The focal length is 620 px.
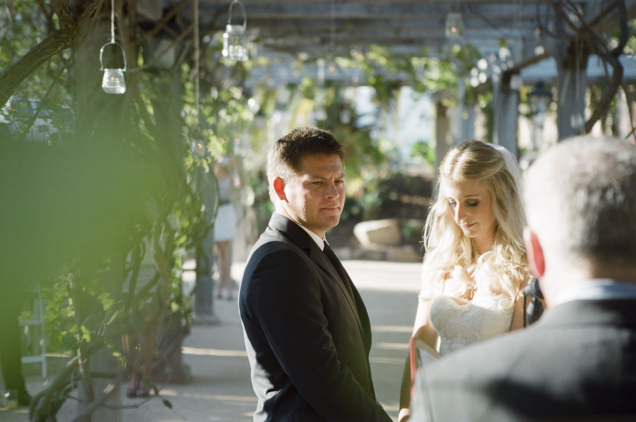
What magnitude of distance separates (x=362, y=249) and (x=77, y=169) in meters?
10.1

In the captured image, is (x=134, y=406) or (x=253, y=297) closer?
(x=253, y=297)

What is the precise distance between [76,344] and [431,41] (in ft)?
22.1

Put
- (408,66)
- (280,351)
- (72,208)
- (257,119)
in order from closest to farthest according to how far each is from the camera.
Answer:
(280,351) < (72,208) < (408,66) < (257,119)

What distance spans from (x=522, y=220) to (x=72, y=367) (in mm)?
2223

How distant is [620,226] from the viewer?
2.97ft

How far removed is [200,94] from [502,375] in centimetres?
508

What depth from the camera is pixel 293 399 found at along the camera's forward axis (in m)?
1.69

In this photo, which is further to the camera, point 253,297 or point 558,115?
point 558,115

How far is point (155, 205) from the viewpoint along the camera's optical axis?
339 cm

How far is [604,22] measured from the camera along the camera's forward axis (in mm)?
4535

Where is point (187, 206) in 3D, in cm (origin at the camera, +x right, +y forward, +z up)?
(-88, 418, 3)

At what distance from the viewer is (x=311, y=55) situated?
911 cm

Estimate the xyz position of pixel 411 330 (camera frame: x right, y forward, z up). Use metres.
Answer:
(0.97, 6.48, -1.25)

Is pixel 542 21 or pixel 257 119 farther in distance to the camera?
pixel 257 119

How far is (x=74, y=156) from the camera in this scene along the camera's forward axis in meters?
2.51

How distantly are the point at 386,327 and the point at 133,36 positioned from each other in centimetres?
402

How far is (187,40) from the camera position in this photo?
5.14 meters

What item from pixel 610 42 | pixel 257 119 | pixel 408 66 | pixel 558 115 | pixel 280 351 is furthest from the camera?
pixel 257 119

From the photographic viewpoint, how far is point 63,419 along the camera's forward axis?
3209 millimetres

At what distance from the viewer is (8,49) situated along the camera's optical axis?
12.4 feet

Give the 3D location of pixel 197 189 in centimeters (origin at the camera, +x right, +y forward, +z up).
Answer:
(-87, 445, 15)

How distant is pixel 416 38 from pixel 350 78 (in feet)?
14.6
